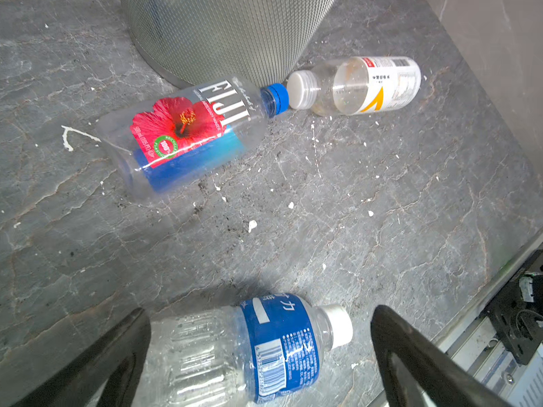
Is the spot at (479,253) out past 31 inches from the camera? no
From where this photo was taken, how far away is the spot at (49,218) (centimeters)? It's 17.7 centimeters away.
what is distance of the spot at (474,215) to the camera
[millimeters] Roughly 377 millimeters from the viewpoint.
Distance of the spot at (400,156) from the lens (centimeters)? The depth is 35.2 centimeters.
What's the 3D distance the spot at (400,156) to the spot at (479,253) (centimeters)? Estimated: 17.6 centimeters.
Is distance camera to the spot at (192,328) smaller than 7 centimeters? no
